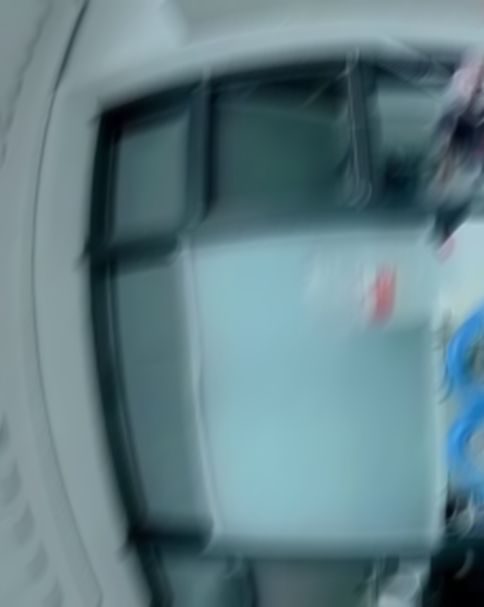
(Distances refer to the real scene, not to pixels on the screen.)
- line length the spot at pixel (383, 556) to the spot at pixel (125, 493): 1.53 m
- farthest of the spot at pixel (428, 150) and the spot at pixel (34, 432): the spot at pixel (428, 150)
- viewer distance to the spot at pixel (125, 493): 1.71 m
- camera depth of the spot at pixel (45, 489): 1.42 m
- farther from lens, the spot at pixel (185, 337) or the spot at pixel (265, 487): the spot at pixel (185, 337)
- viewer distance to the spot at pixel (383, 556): 1.14 m
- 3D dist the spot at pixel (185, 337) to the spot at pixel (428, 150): 1.84 m
